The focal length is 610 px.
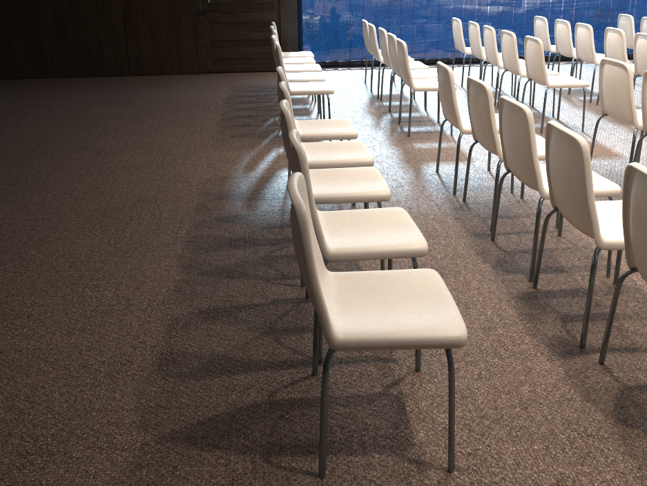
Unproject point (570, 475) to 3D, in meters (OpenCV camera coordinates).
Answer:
(0.78, 0.72, 2.05)

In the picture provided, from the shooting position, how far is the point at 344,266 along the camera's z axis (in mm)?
3336

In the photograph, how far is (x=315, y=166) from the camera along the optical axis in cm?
349

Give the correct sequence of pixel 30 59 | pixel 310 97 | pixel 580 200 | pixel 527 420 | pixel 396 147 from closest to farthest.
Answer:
pixel 527 420 < pixel 580 200 < pixel 396 147 < pixel 310 97 < pixel 30 59

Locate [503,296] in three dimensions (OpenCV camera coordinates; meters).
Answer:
(0.87, 0.25, 3.04)

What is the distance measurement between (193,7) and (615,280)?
764cm

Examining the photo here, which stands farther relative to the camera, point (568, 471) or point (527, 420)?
point (527, 420)

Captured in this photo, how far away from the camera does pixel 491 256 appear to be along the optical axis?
3.43 metres

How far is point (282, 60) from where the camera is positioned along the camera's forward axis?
535cm

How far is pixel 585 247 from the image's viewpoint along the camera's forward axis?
11.5 ft

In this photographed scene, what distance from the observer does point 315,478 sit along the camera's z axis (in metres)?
2.05

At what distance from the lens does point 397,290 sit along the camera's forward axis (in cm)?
217

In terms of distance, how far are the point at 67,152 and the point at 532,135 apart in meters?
4.16

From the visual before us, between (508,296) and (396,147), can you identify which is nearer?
(508,296)

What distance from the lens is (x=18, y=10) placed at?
338 inches

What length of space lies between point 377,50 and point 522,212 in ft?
12.7

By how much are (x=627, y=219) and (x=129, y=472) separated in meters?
1.92

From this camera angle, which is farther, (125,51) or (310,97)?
(125,51)

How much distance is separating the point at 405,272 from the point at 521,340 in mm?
772

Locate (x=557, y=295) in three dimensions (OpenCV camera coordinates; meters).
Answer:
(1.14, 0.25, 3.04)

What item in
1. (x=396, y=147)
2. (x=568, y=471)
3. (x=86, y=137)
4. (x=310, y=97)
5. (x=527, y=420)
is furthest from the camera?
(x=310, y=97)

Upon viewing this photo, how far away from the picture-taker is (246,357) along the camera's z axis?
261 cm

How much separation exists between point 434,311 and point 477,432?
1.60 ft
